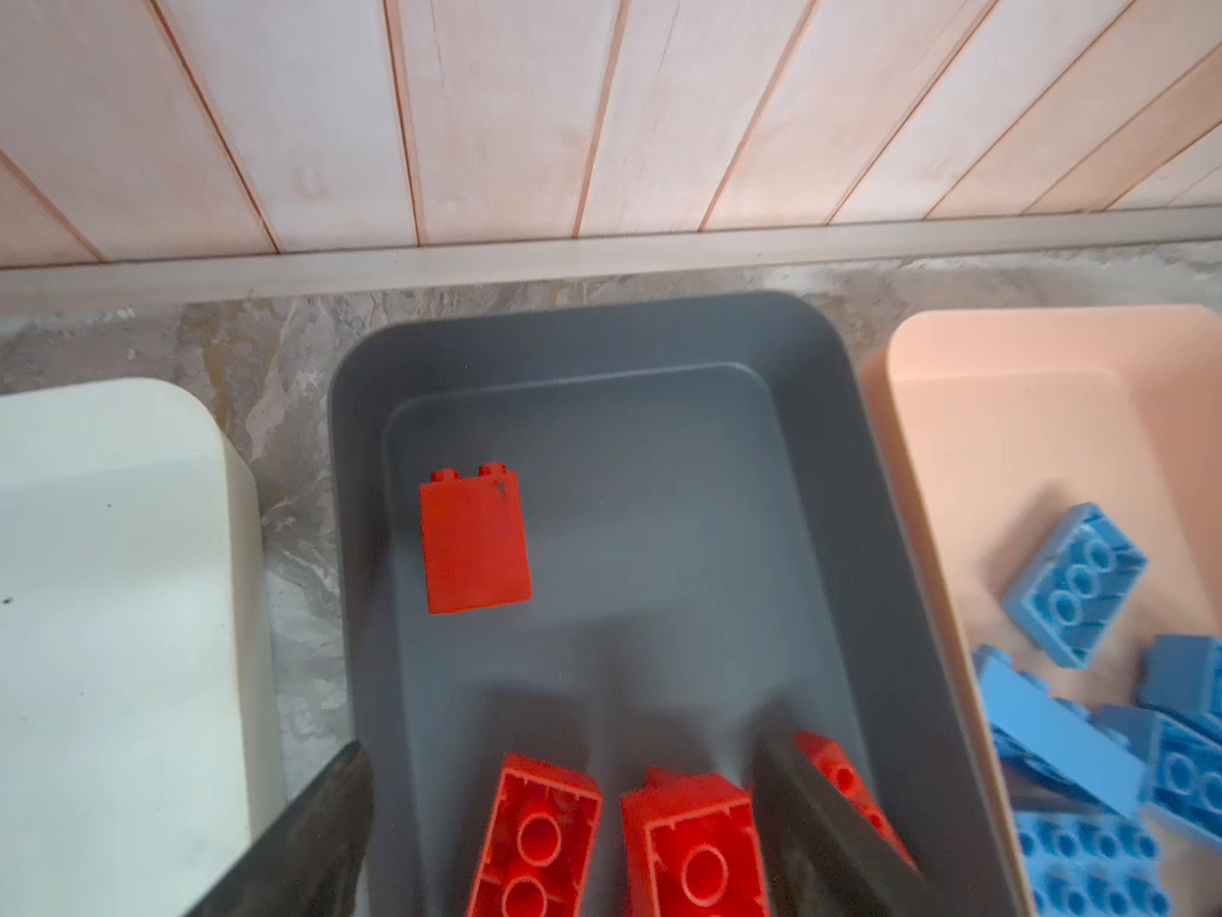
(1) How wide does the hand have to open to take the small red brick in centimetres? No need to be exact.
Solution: That'd be about 3 cm.
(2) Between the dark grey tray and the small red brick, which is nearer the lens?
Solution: The small red brick sits closer.
